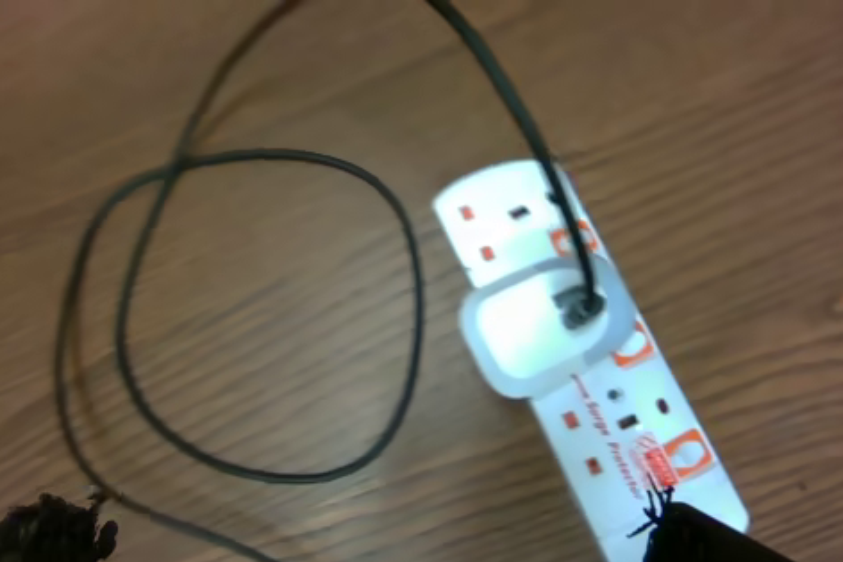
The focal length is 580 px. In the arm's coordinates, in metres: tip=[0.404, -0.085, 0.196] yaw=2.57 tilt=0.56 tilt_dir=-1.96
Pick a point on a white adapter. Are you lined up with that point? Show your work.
White adapter: at (540, 334)
Spot straight below the gripper: (421, 435)
Offset right in the image ≈ 0.051 m
Offset up in the image ≈ 0.046 m
Image right, in the arm's axes = (cos(yaw), sin(yaw)) = (cos(2.57), sin(2.57)) = (-0.841, 0.541)
Image up, in the arm's axes = (-sin(yaw), cos(yaw)) = (-0.541, -0.841)
Move = offset right · image right + offset up · image up = 0.051 · (-0.841, 0.541) + 0.046 · (-0.541, -0.841) = (-0.068, -0.011) m
New position = tip + move = (0.404, -0.085) + (-0.068, -0.011) = (0.336, -0.096) m
Length of the move = √((-0.068)² + (-0.011)²) = 0.069 m
Lined up (within 0.02 m)? 0.069 ≥ 0.02, so no
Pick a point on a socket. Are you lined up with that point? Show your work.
Socket: at (615, 414)
Spot straight below the gripper: (421, 435)
Offset right in the image ≈ 0.089 m
Offset up in the image ≈ 0.012 m
Image right, in the arm's axes = (cos(yaw), sin(yaw)) = (cos(2.57), sin(2.57)) = (-0.841, 0.541)
Image up, in the arm's axes = (-sin(yaw), cos(yaw)) = (-0.541, -0.841)
Move = offset right · image right + offset up · image up = 0.089 · (-0.841, 0.541) + 0.012 · (-0.541, -0.841) = (-0.081, 0.038) m
New position = tip + move = (0.404, -0.085) + (-0.081, 0.038) = (0.323, -0.047) m
Length of the move = √((-0.081)² + 0.038²) = 0.089 m
Lined up (within 0.02 m)? 0.089 ≥ 0.02, so no
